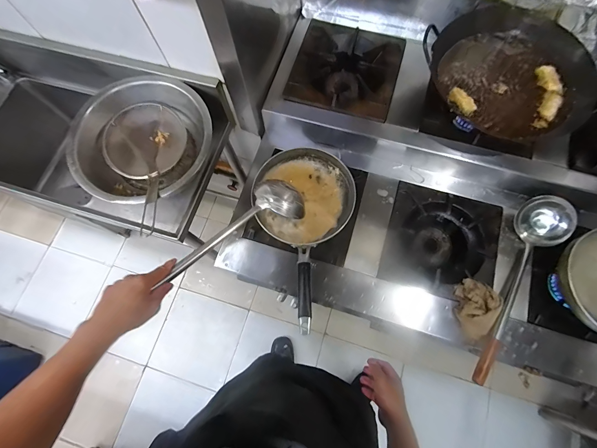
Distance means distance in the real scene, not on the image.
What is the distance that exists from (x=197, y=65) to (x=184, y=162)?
26.8 centimetres

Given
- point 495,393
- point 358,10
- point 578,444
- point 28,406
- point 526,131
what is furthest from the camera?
point 495,393

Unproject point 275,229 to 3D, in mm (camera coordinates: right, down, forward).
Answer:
(-61, 14, 779)

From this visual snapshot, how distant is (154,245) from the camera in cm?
155.9

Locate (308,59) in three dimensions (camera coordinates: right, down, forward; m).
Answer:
(0.031, -0.496, 0.896)

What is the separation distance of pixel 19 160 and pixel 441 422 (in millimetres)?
2031

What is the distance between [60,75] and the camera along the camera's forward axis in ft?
3.263

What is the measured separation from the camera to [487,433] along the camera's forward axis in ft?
4.316

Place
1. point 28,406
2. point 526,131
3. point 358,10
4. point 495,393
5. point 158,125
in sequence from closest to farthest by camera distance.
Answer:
point 28,406 → point 526,131 → point 158,125 → point 358,10 → point 495,393

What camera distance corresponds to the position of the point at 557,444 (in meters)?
1.189

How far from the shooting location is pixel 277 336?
1.415m

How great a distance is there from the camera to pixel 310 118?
88.7 cm

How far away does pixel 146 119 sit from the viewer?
32.77 inches

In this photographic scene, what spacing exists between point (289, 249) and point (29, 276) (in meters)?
1.521

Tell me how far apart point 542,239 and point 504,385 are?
0.934m

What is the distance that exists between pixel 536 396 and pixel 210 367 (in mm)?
1487

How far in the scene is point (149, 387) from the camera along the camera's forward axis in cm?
136.2

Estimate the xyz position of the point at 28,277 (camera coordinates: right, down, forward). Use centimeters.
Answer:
(-137.8, 27.4, 151.7)

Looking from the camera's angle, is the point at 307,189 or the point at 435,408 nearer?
the point at 307,189

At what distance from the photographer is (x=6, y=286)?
58.44 inches

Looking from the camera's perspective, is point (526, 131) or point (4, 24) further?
point (4, 24)

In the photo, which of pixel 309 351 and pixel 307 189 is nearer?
pixel 307 189

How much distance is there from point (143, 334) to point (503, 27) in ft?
5.800
